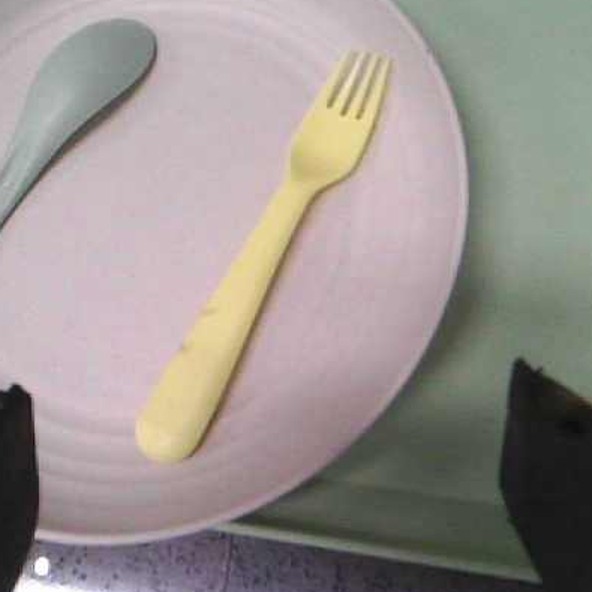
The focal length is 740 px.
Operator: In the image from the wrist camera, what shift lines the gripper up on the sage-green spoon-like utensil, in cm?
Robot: 6.0 to the left / 3.5 up
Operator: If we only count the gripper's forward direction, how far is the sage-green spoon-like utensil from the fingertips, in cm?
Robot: 19.6
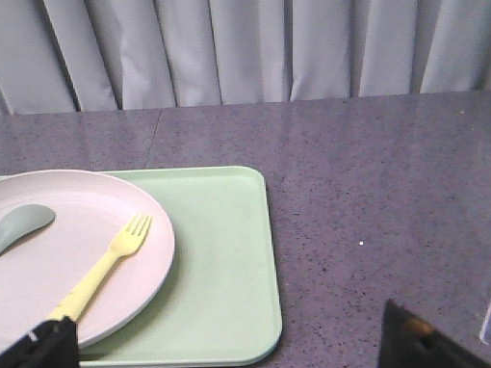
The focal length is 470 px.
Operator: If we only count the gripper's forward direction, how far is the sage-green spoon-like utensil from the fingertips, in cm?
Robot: 34.7
